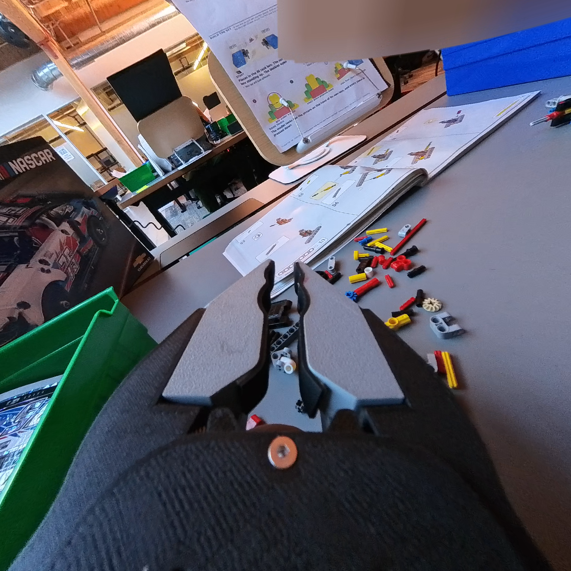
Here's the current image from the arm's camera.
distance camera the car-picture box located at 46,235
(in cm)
37.2
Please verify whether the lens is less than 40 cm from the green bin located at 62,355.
yes
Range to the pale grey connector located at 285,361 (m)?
0.193
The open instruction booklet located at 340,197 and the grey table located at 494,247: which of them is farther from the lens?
open instruction booklet
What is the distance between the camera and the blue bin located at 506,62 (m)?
0.421
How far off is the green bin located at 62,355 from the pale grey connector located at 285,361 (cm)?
21.1
